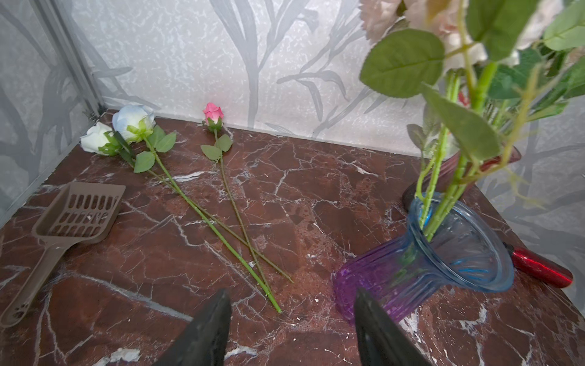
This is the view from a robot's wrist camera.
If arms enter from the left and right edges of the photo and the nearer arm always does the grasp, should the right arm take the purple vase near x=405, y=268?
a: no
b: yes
b
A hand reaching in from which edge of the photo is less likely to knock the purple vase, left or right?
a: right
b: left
b
